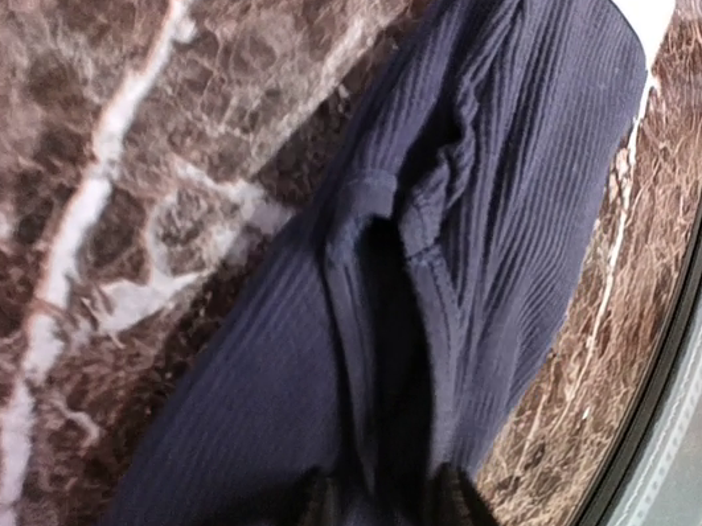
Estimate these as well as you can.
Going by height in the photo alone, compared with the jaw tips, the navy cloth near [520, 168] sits higher.
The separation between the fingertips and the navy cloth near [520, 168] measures 7.8 centimeters.
